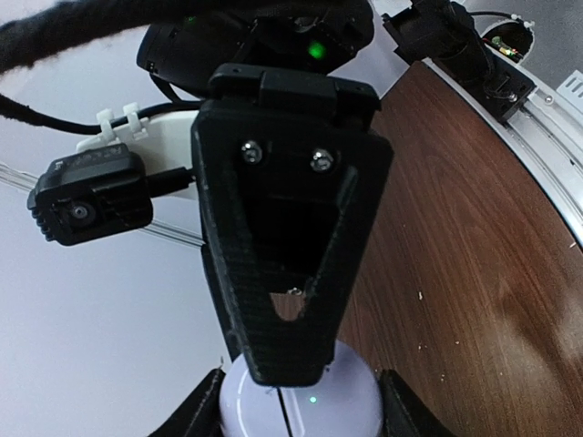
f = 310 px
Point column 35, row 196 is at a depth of 8.9 cm.
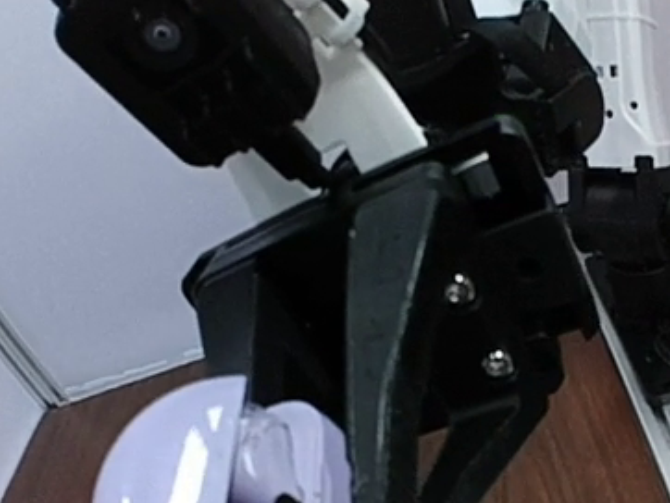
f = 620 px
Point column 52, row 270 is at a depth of 75.5 cm.
